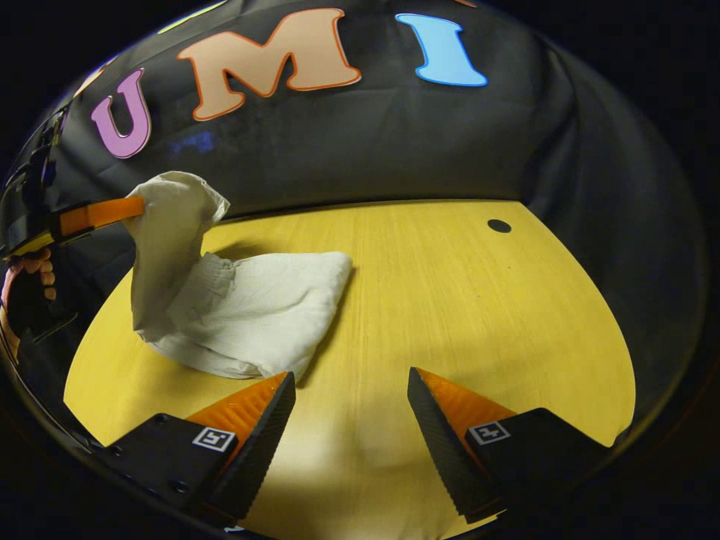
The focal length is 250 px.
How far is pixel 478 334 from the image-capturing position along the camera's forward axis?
0.280m

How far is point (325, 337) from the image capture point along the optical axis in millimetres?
299

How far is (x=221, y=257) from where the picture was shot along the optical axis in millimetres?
481

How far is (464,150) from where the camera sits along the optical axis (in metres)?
0.451

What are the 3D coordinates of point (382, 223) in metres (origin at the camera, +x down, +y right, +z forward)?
(-0.113, 0.050, 0.507)

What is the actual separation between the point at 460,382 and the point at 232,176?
648 mm

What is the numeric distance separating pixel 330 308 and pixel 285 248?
0.232 metres

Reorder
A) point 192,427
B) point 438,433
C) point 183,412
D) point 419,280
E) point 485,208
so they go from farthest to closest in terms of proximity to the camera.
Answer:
1. point 485,208
2. point 419,280
3. point 183,412
4. point 438,433
5. point 192,427

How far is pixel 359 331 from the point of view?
11.96 inches

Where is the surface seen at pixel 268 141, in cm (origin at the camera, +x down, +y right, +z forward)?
(-32.9, -20.0, 43.7)

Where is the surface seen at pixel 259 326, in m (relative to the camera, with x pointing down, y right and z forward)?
(0.087, -0.136, 0.299)

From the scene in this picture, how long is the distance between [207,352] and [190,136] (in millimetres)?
549

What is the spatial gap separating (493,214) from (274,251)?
510 mm

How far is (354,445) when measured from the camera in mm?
183

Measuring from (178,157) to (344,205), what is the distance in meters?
0.479

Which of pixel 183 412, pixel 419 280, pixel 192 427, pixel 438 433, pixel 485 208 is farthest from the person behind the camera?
pixel 485 208

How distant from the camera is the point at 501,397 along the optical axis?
0.672 ft

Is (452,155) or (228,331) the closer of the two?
(228,331)

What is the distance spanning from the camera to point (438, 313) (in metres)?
0.313

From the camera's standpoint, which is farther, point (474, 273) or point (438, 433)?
point (474, 273)

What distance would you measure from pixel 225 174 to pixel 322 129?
26.9cm

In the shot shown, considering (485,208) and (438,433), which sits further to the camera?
(485,208)

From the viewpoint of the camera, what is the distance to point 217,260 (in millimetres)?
385
